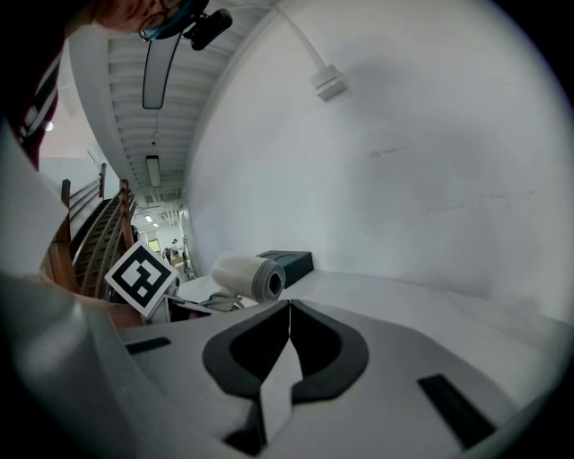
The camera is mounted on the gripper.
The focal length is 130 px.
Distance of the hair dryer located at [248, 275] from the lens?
It's about 18.7 cm away.
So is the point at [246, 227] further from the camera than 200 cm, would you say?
no
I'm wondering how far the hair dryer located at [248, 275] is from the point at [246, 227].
They're about 59.4 cm apart.
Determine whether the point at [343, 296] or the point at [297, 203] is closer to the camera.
The closer one is the point at [343, 296].
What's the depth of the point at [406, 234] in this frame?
Approximately 25.7 cm.
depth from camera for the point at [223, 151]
Looks like 81.5 cm.
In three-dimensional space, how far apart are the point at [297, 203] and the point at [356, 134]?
Close to 27.6 cm.
